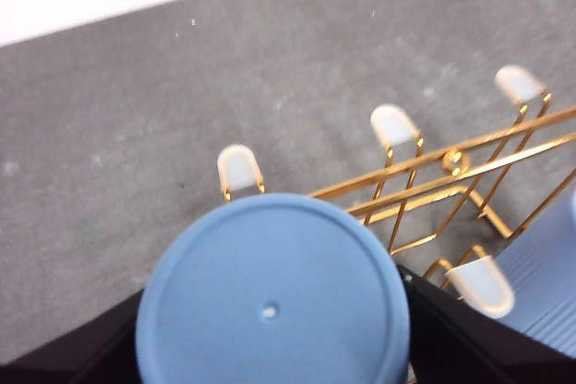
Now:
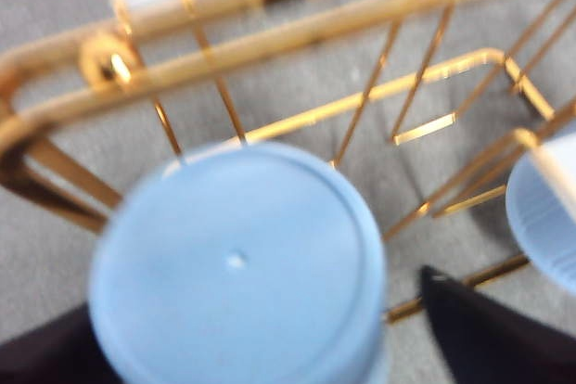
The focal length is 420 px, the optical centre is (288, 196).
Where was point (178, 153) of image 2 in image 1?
hidden
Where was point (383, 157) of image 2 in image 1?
hidden
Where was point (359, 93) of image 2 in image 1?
[360, 217]
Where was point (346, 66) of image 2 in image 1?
[350, 197]
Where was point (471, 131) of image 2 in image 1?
[447, 247]
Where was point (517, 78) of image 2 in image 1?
[481, 206]
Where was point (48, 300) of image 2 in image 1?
hidden
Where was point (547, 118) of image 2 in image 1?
[505, 237]
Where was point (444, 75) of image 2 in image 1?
[424, 204]
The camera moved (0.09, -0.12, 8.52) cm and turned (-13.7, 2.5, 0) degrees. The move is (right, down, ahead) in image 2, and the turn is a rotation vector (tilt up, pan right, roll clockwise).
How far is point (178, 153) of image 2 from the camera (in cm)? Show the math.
In image 1: hidden, so can't triangulate
Depth ≈ 25.2 cm
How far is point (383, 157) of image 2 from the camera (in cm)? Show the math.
In image 1: hidden, so can't triangulate
Depth ≈ 25.2 cm
